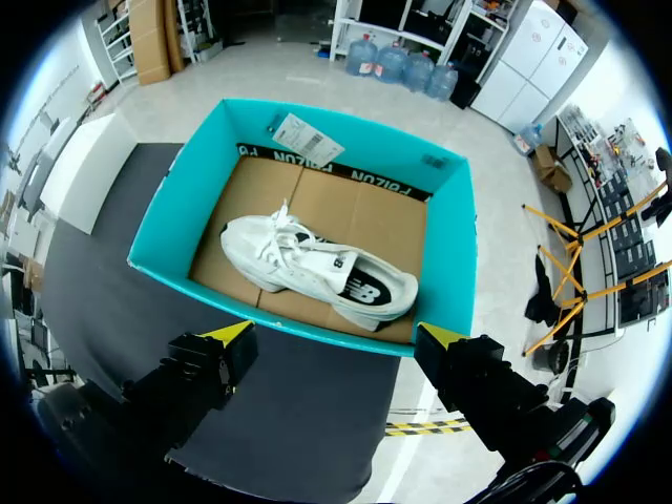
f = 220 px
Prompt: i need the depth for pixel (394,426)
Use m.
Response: 0.911

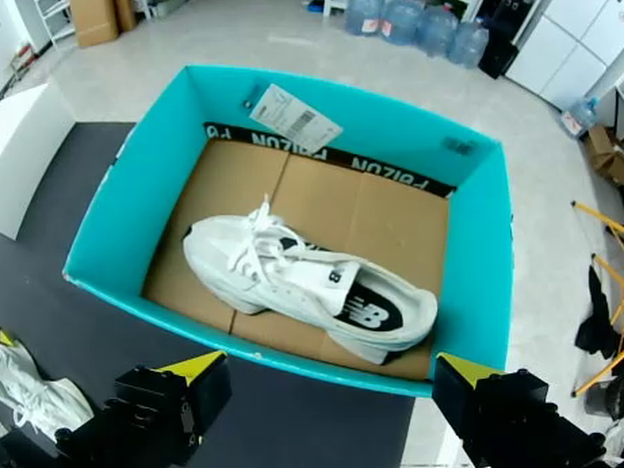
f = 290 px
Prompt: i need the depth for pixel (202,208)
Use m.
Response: 0.384

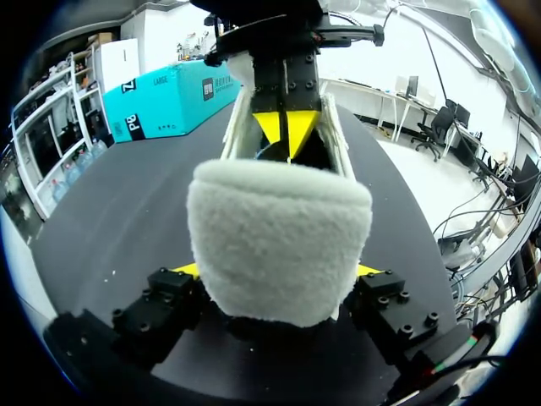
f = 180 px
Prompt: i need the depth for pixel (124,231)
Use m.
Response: 0.147

